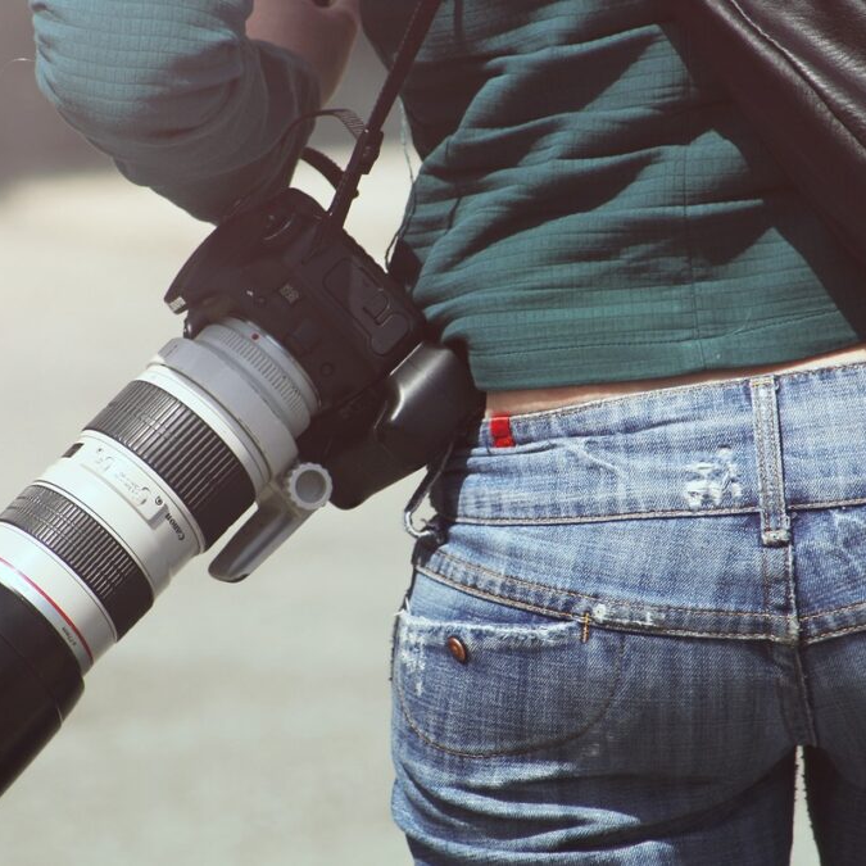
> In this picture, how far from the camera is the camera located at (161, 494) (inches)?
50.1 inches
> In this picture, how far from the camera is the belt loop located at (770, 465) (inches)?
45.2 inches
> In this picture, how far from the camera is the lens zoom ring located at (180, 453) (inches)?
50.1 inches
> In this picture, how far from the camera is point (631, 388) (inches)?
46.8 inches
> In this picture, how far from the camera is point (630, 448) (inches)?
46.1 inches
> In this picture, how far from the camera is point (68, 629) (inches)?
49.5 inches
